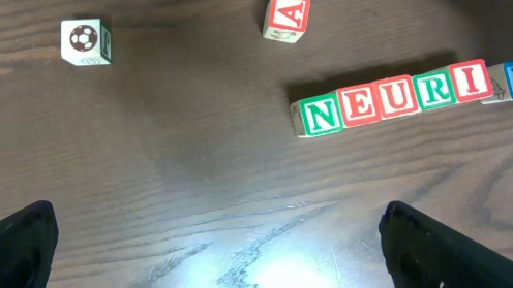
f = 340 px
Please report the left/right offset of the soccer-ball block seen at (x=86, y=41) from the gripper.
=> Left 9.7 centimetres.
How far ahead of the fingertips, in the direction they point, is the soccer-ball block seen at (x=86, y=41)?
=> Approx. 17.7 centimetres.
